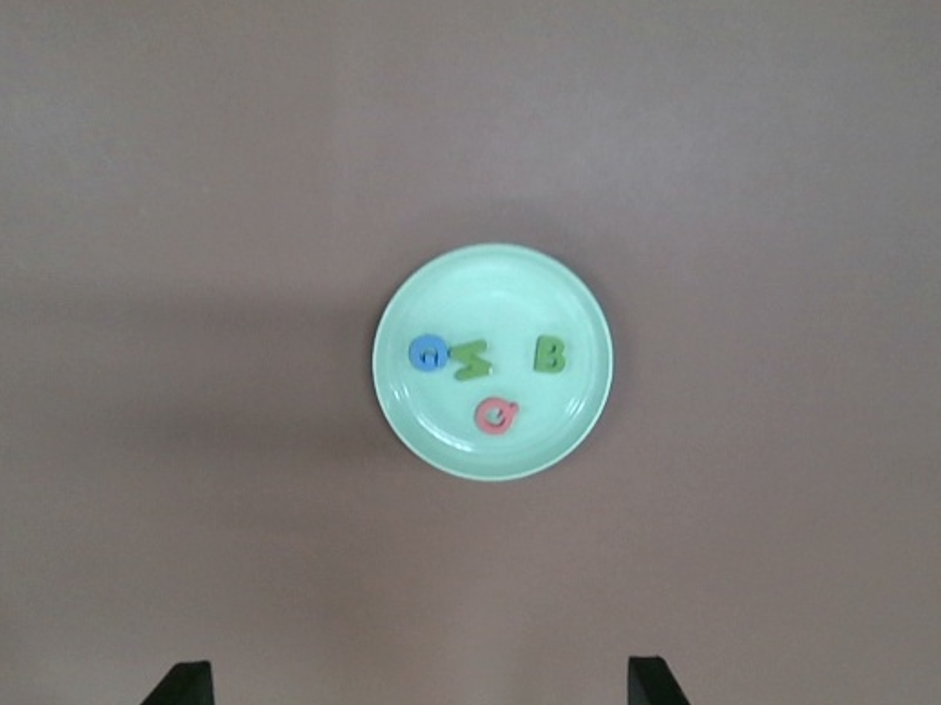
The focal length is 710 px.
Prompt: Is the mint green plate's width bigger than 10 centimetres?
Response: Yes

